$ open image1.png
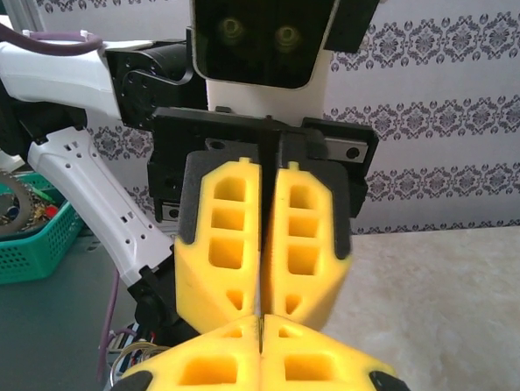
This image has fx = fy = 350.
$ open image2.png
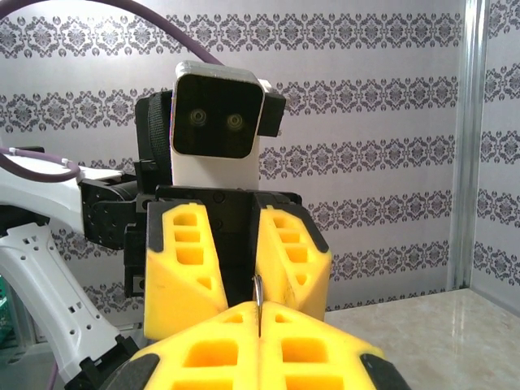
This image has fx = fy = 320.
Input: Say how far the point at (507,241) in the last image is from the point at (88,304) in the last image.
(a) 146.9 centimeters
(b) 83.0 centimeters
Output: (b) 83.0 centimeters
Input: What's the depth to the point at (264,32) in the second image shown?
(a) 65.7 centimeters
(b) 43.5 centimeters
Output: (a) 65.7 centimeters
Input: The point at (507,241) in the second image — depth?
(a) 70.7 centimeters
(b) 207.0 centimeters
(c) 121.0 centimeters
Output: (a) 70.7 centimeters
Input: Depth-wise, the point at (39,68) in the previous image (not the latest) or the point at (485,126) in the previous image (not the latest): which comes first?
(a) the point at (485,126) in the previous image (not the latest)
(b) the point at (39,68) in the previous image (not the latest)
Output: (b) the point at (39,68) in the previous image (not the latest)
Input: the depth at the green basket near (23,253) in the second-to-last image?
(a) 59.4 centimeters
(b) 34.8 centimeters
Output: (a) 59.4 centimeters
